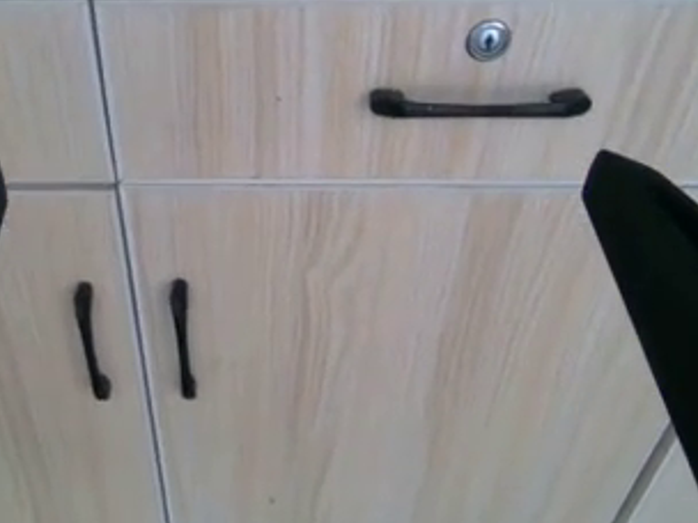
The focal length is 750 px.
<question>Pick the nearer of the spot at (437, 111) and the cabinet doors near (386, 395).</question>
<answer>The spot at (437, 111)</answer>
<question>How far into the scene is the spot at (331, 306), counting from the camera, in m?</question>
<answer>0.575 metres</answer>
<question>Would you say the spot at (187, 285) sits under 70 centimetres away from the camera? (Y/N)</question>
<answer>Y</answer>
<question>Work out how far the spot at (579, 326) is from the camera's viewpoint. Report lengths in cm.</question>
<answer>60.9 centimetres</answer>
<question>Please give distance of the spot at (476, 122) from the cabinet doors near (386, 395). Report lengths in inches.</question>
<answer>10.3 inches</answer>
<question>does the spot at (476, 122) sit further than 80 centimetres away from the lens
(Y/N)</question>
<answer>N</answer>
